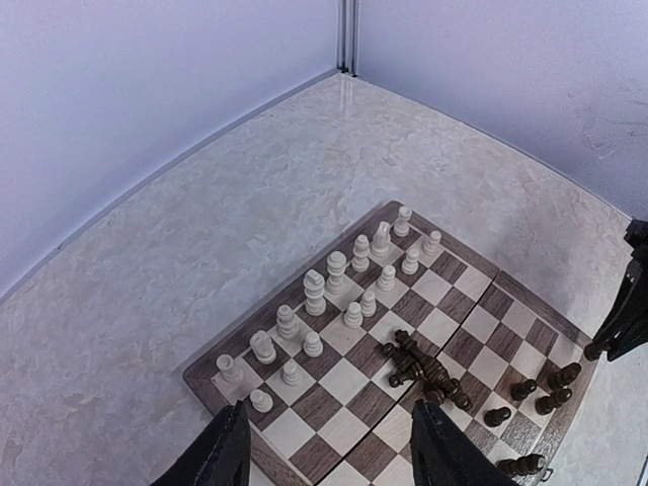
farther target (point (96, 260), point (395, 131)): point (395, 131)
farther target (point (140, 471), point (174, 174)): point (174, 174)
distance between point (582, 347) and point (137, 439): 43 centimeters
depth at point (360, 239): 31 centimeters
lens-to-point (582, 347) distance: 28 centimeters
